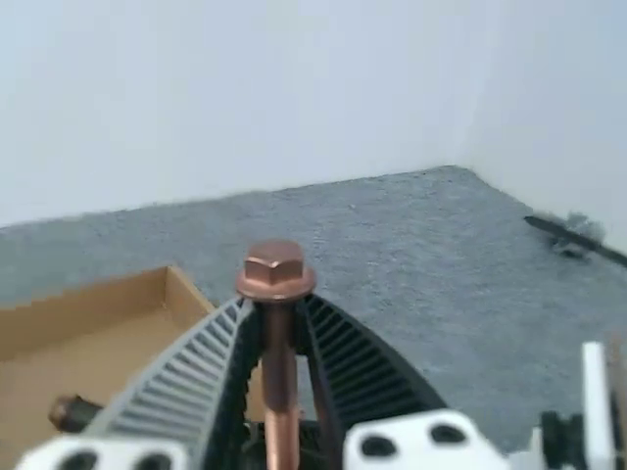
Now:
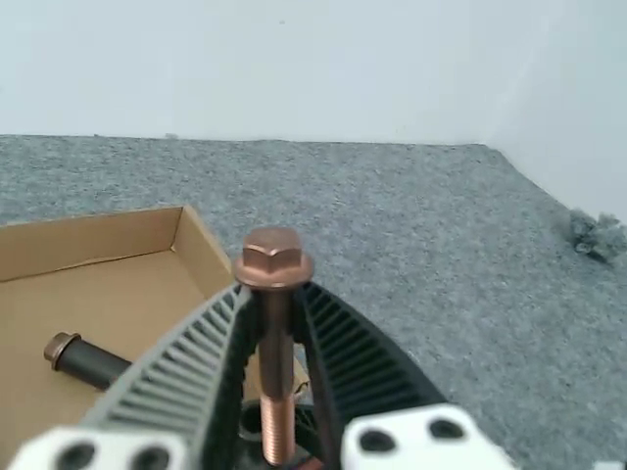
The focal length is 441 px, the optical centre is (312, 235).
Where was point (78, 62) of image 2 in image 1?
[57, 150]
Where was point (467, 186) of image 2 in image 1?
[441, 206]
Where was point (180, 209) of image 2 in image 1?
[165, 268]
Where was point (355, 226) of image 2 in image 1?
[337, 260]
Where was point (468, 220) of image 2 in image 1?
[446, 238]
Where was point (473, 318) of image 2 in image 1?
[461, 330]
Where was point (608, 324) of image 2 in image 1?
[594, 316]
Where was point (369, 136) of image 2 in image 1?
[341, 174]
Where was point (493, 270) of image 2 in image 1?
[475, 281]
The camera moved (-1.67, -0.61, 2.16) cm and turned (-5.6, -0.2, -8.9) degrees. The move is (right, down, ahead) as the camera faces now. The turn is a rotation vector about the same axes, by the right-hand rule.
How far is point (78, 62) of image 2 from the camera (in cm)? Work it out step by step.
Same point in image 1: (57, 150)
Lens distortion: small
Corrected for the turn = (57, 150) rotated by (5.6, 0.2, 8.9) degrees = (72, 65)
Parallax in x = 72 - 78 = -6 px, too small to triangulate
Estimated depth ≈ 36.9 cm
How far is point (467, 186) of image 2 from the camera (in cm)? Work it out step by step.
Same point in image 1: (441, 206)
Lens distortion: small
Corrected for the turn = (441, 206) rotated by (5.6, 0.2, 8.9) degrees = (450, 183)
Parallax in x = 450 - 467 = -17 px
Pixels from centre = 450 - 312 = 138 px
Depth = (focal length · move right - pixels from centre · move ahead) / parallax = (441 · (-1.67) - 138 · 2.16) / (-17) = (-736.47 - 298.08) / (-17) = -1034.55 / (-17) = 60.9 cm
